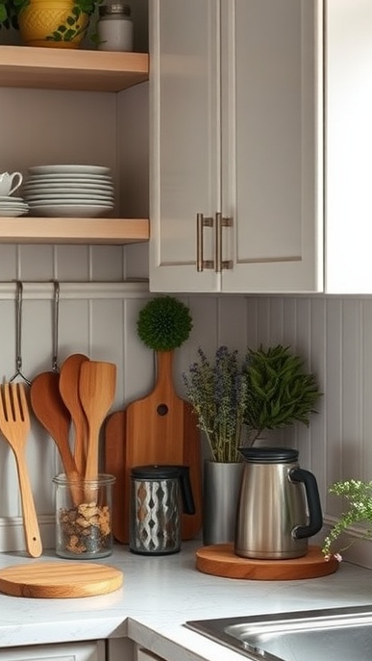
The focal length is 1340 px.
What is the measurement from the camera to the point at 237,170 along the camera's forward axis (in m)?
2.61

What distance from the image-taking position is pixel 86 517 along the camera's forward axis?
2.94 meters

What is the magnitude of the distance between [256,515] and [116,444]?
20.7 inches

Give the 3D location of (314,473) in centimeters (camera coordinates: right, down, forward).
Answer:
(29, 32, 299)

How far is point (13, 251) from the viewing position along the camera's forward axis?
3132 mm

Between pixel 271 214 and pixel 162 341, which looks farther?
pixel 162 341

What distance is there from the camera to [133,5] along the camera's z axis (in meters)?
3.21

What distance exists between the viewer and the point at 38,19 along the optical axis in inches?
116

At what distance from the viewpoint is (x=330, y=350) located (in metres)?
2.92

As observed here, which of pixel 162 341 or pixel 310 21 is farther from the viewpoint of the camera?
pixel 162 341

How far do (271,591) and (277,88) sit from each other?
3.12ft

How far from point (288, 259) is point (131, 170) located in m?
0.86

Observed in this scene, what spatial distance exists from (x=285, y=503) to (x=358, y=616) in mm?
478

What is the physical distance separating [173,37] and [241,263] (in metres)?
0.57

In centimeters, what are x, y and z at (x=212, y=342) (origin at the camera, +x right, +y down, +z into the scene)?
(7, 3, 329)

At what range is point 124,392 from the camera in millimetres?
3200

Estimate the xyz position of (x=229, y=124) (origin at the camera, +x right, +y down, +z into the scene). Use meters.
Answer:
(0.08, -0.40, 2.63)

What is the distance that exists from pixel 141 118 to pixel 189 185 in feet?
1.18

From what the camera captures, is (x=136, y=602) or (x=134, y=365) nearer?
(x=136, y=602)

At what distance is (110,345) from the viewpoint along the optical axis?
10.5ft

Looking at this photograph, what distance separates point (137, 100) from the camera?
311cm
